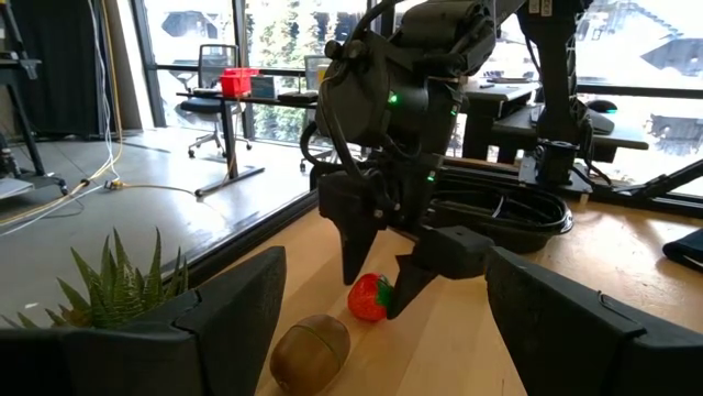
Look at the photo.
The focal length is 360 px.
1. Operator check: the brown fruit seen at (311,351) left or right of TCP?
Left
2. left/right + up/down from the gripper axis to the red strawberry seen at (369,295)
Right: 0.3 cm, then down: 14.0 cm
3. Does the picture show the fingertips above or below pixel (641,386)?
Above
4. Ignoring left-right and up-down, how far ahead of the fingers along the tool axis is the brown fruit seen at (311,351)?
10.6 cm
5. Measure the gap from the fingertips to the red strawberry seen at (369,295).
23.2 cm
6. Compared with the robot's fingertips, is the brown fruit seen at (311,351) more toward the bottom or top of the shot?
Bottom
